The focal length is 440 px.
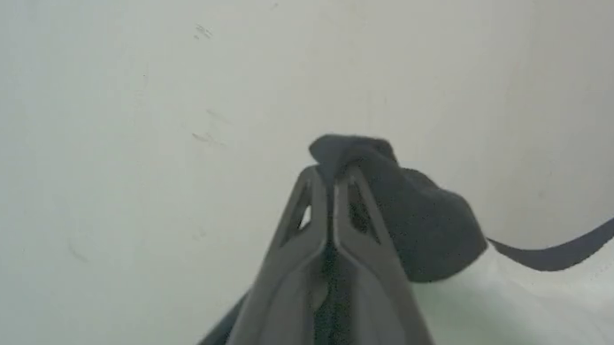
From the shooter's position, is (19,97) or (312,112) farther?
(312,112)

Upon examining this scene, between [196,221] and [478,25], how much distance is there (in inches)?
13.47

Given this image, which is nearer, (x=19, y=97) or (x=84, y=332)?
(x=19, y=97)

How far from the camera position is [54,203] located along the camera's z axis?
0.379 meters

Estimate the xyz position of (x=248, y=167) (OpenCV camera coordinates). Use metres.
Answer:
(-0.054, -0.005, 0.414)

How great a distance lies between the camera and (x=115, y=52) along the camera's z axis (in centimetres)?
34.9

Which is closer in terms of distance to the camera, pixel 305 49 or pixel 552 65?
pixel 305 49

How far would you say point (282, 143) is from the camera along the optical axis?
1.363ft

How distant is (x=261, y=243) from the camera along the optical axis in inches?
17.58

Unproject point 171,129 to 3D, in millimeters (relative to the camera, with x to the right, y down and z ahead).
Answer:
(-115, -37, 383)

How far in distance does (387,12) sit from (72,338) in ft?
1.363

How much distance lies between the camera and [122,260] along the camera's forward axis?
0.413 metres

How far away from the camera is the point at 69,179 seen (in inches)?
14.78

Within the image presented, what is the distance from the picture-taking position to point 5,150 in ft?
1.161

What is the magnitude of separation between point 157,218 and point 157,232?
0.042 ft

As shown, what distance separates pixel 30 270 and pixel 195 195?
145mm

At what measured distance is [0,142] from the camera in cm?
35.1

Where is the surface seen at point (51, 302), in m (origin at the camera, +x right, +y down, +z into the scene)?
(-0.220, 0.112, 0.410)

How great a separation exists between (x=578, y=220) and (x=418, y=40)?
361 millimetres

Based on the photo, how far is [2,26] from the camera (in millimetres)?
322

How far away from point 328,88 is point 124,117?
0.584ft
